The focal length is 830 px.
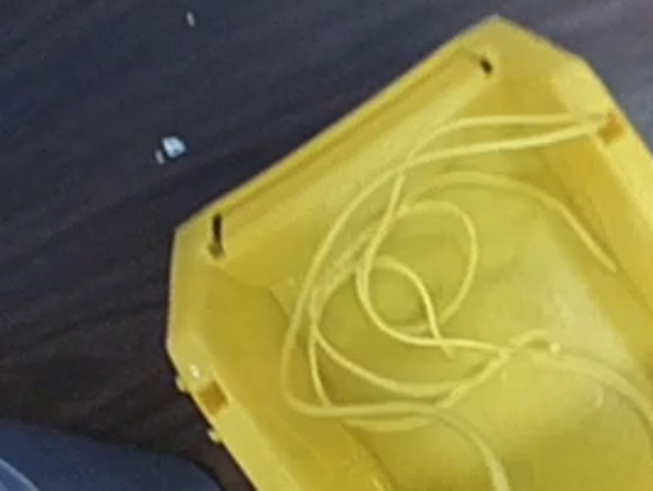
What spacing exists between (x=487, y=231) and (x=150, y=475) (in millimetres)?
129

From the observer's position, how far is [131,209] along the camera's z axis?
11.62 inches

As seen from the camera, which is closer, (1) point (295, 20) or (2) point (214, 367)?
(2) point (214, 367)

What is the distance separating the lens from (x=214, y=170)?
0.288 m

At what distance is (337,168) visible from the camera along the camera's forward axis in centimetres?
23.2

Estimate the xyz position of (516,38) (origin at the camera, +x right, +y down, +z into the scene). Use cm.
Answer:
(5.1, -5.6, 21.5)

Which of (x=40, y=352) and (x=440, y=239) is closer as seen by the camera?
(x=440, y=239)

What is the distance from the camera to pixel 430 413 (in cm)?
25.5

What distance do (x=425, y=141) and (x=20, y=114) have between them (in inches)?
6.84

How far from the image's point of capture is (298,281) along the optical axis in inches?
9.79

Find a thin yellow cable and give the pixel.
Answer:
[408, 305]

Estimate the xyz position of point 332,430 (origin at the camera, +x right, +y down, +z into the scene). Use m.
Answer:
(0.001, 0.054, 0.241)

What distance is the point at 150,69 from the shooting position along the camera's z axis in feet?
0.983

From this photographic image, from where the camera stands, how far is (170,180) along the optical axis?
292 mm

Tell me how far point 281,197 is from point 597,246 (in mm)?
98

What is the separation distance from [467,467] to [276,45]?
0.157 m

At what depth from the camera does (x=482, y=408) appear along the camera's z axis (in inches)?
9.96

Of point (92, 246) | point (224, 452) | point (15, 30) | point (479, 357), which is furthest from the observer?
point (15, 30)
